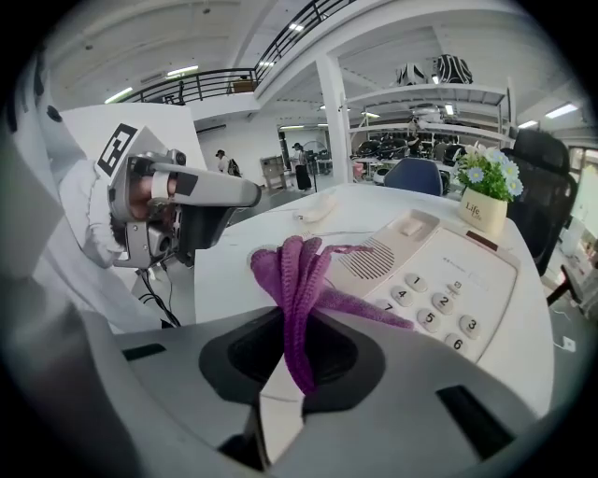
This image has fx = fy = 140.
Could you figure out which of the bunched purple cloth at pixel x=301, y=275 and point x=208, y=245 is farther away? Point x=208, y=245
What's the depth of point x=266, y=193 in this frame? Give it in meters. 4.295 m
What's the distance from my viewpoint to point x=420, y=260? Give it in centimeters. 11.0 cm
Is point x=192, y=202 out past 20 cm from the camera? No
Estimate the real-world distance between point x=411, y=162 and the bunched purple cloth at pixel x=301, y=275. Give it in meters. 1.238 m
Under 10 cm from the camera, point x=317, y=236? No
